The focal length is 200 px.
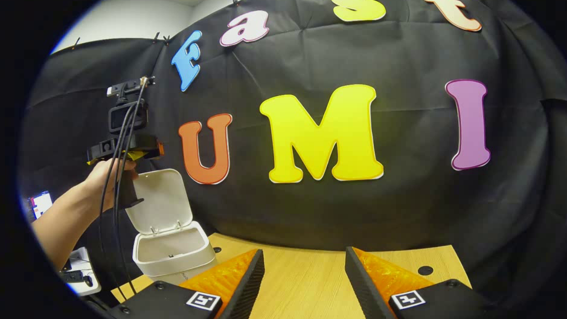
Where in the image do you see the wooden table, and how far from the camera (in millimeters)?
(310, 306), 397 millimeters

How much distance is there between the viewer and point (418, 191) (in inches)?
18.64

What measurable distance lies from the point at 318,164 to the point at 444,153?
394 mm

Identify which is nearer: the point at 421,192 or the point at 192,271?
the point at 192,271

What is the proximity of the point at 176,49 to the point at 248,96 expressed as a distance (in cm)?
75.9

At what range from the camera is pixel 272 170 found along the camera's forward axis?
653 millimetres

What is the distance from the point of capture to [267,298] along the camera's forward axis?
1.473 ft

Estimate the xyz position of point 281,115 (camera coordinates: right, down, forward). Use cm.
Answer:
(-0.8, -16.0, 60.8)

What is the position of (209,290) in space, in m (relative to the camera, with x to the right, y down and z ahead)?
(-0.045, 0.083, 0.080)

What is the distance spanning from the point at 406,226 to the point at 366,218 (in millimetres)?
151

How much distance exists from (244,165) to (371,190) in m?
0.446

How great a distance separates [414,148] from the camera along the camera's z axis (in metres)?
0.456

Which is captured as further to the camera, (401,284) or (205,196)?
(205,196)

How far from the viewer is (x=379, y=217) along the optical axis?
54.6cm

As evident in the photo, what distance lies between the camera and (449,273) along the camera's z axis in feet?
1.128

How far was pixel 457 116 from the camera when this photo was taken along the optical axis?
0.377 m

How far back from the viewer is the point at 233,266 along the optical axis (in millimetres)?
115

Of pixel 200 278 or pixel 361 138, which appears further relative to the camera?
pixel 361 138
